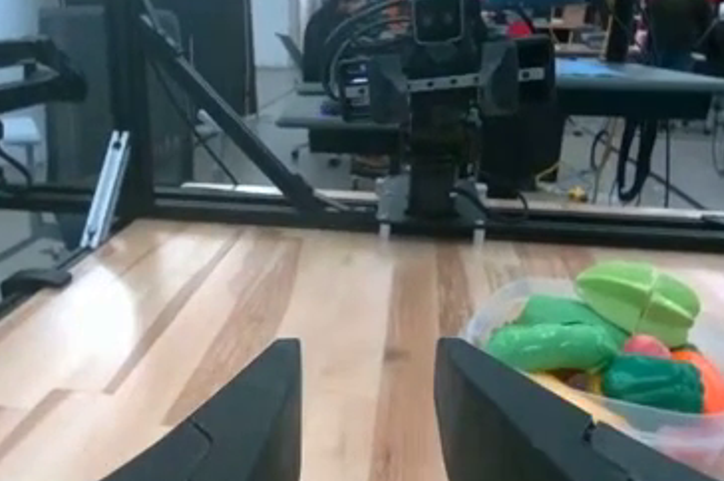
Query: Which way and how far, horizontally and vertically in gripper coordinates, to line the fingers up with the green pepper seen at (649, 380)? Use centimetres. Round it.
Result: The in-plane displacement from the gripper axis to the green pepper seen at (649, 380) amounts to 18 centimetres right and 14 centimetres down.
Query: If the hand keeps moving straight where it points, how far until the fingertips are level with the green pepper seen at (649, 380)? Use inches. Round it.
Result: 9 inches more.
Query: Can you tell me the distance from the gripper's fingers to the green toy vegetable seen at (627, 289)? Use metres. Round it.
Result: Close to 0.38 metres.
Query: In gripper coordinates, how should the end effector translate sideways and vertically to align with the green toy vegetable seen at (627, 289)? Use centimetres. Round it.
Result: Move the gripper 20 centimetres right and 12 centimetres down.
